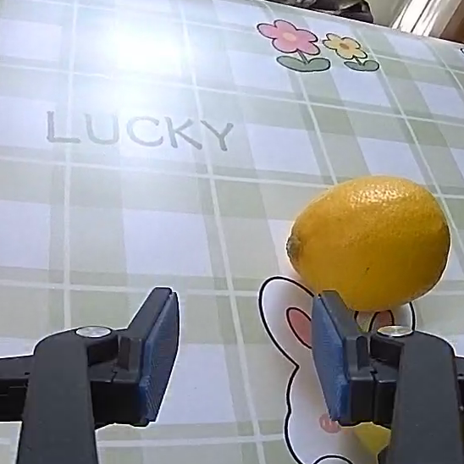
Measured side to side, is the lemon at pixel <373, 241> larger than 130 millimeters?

No.

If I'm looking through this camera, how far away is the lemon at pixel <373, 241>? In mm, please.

224 millimeters.

